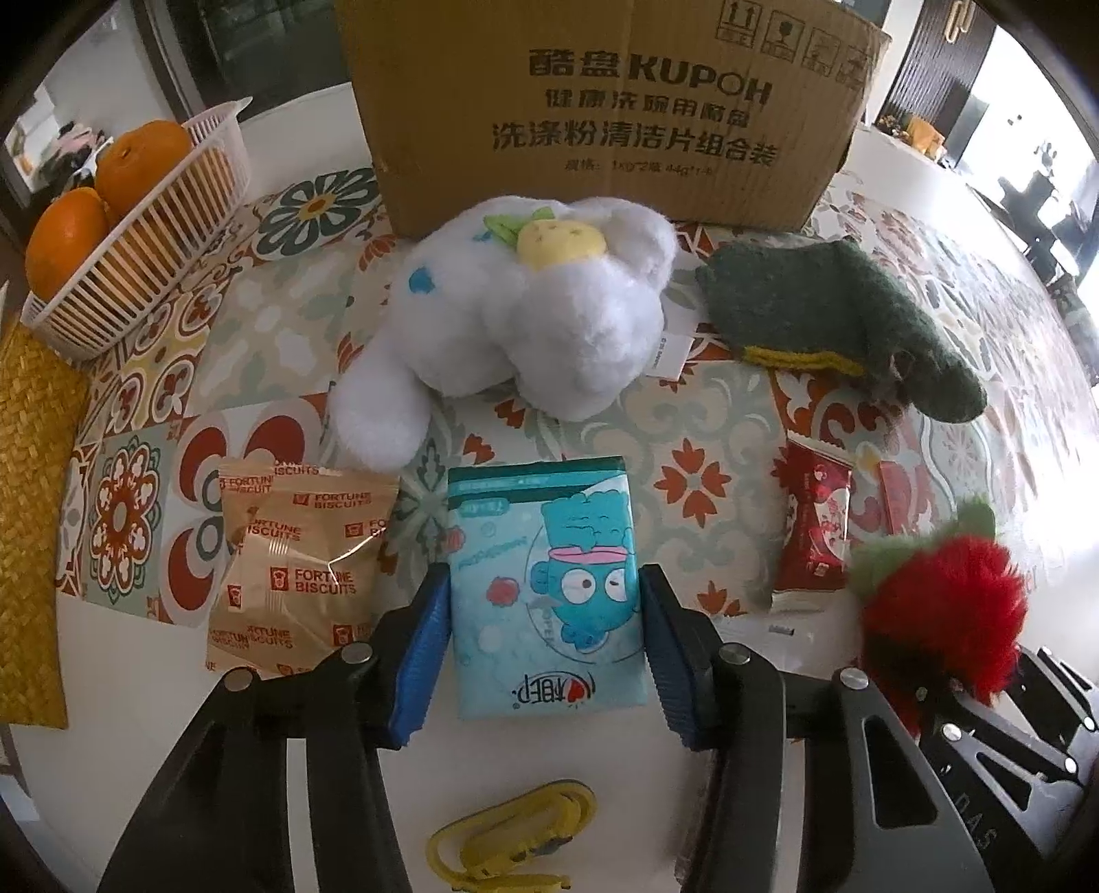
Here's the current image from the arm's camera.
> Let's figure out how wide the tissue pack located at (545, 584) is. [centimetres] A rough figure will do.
roughly 5 cm
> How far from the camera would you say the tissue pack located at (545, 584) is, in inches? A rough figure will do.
roughly 4 in
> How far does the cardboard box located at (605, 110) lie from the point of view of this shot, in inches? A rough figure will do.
roughly 5 in
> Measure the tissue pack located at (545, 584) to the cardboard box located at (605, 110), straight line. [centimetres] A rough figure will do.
roughly 17 cm
